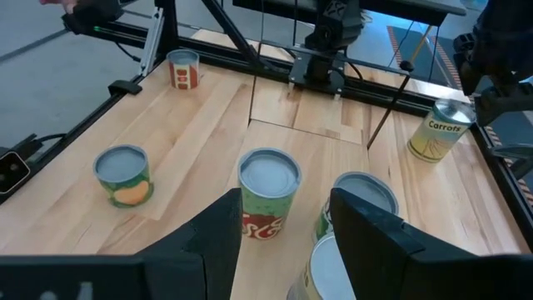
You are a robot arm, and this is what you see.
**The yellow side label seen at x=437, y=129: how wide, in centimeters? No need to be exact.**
approximately 7 centimeters

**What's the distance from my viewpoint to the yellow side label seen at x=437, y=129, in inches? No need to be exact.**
approximately 18 inches

